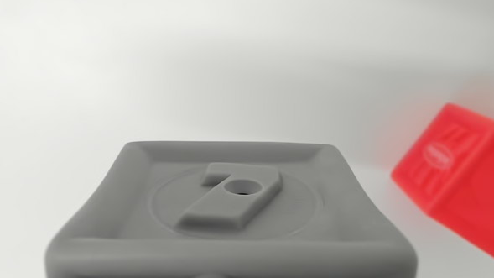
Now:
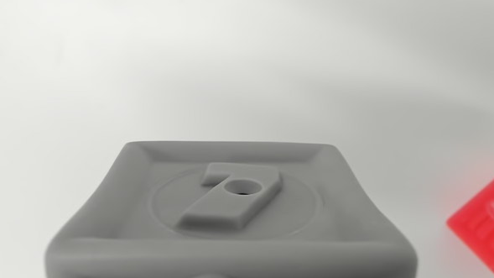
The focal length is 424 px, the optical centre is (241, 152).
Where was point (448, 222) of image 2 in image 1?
[392, 174]
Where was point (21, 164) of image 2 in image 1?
out of view
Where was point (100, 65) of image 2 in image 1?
[14, 76]
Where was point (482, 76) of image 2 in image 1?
[395, 20]
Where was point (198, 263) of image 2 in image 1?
moved
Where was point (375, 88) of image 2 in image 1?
[289, 51]
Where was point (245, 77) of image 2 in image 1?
[157, 63]
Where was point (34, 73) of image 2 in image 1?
out of view
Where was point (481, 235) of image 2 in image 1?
[418, 181]
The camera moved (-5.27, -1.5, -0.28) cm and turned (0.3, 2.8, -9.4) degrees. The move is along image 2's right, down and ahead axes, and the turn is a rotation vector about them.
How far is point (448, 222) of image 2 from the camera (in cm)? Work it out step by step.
Match in image 1: (392, 174)
Lens distortion: small
Without the rotation = (392, 174) rotated by (-0.3, -2.8, 9.4) degrees = (364, 198)
Disparity in x = 364 - 448 = -84 px
Pixels from centre = 364 - 241 = 123 px
Depth = (focal length · move right - pixels from centre · move ahead) / disparity = (424 · (-5.27) - 123 · (-0.28)) / (-84) = (-2234.48 - (-34.44)) / (-84) = -2200.04 / (-84) = 26.2 cm
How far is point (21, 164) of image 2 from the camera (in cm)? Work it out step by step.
Match in image 1: out of view, so can't triangulate
Estimated depth ≈ 25.8 cm
